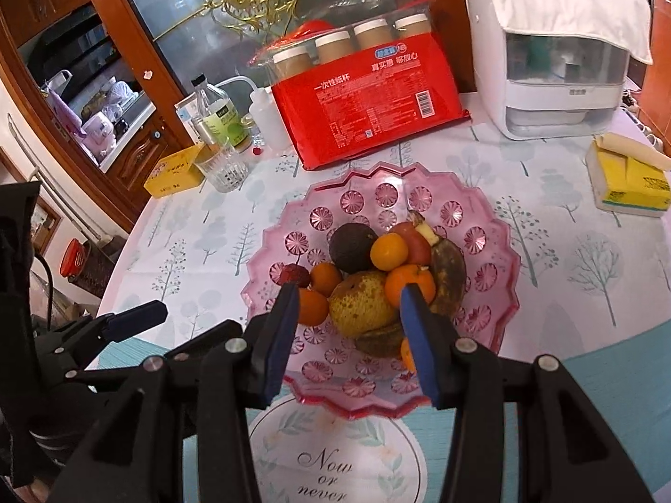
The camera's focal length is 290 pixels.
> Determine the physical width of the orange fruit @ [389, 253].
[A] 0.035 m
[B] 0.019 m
A
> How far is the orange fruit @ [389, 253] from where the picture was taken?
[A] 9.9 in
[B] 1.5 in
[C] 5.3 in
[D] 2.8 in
A
